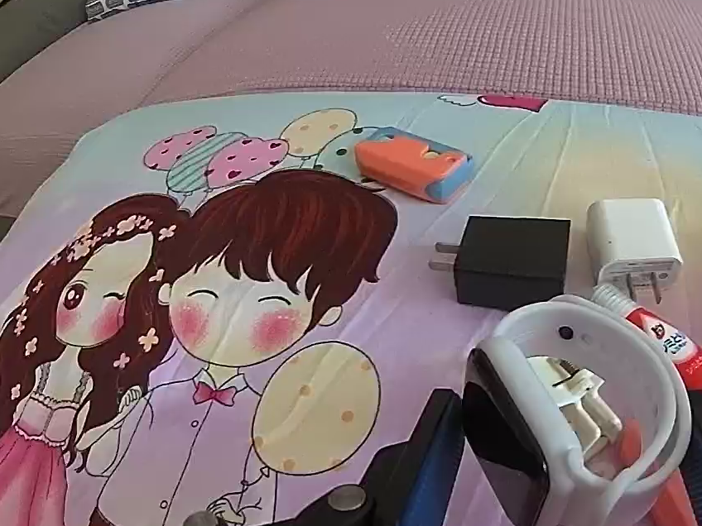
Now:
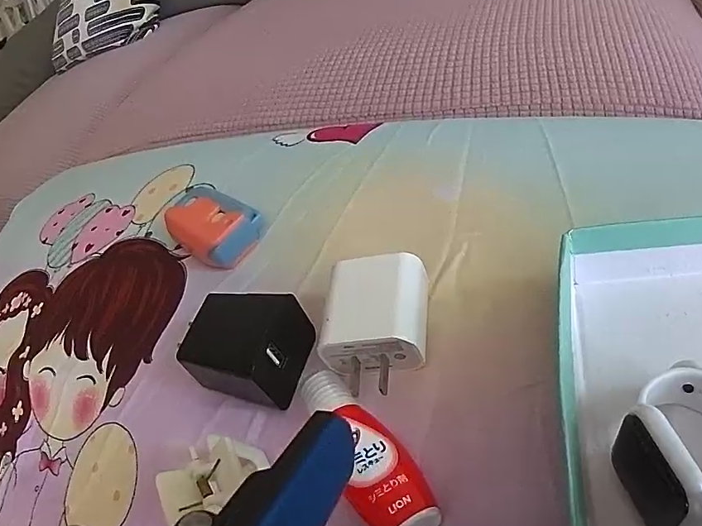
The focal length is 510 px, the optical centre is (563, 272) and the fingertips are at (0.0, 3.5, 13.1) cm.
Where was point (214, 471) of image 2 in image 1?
[566, 357]
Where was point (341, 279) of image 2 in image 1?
[608, 212]
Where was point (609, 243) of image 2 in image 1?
out of view
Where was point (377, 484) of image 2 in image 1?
[690, 360]
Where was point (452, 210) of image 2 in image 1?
[656, 175]
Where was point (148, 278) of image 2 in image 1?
[342, 205]
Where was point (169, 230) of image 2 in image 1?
[361, 163]
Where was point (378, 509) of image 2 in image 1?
[697, 378]
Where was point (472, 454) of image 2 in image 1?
out of view
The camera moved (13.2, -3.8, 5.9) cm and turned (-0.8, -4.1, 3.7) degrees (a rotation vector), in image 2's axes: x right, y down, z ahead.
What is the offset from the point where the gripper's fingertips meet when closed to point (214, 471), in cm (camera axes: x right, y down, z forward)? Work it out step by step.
Match in image 1: (566, 357)
Lens distortion: too large to triangulate
Estimated depth ≈ 12.5 cm
Right of the camera ≈ -11.1 cm
Down from the camera ≈ 6.3 cm
Offset = (right, down, depth) - fingertips = (-11.1, 6.3, 12.5) - (0.0, 3.5, 13.1) = (-11.1, 2.8, -0.6) cm
Is that point where the fingertips would close? no
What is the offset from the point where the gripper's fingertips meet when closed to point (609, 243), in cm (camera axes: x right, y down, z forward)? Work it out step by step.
Match in image 1: out of view, so can't triangulate
Estimated depth ≈ 20.2 cm
Right of the camera = (x - centre x) · depth / focal length = (609 - 563) · 20.2 / 510 = 1.8 cm
Down from the camera = (y - centre y) · depth / focal length = (243 - 272) · 20.2 / 510 = -1.1 cm
Offset = (right, down, depth) - fingertips = (1.8, -1.1, 20.2) - (0.0, 3.5, 13.1) = (1.8, -4.6, 7.1) cm
Is that point where the fingertips would close? no
